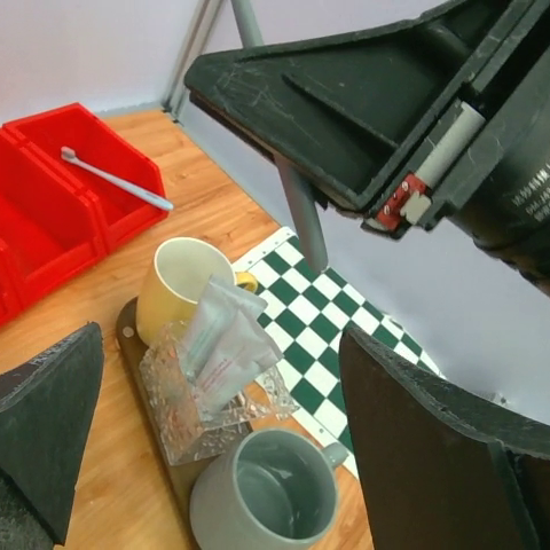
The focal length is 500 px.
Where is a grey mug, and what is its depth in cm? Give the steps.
Position in the image: (265, 489)
Edge pixels: (194, 489), (336, 489)
Apparent size = 336 - 194 = 142 px
Physical size ~ 11.6 cm
Depth = focal length * physical size / apparent size = 500 * 11.6 / 142 = 40.8 cm
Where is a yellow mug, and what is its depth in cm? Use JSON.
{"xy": [187, 260], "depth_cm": 49.1}
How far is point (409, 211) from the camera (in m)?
0.164
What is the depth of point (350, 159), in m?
0.176
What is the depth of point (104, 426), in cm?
46.5
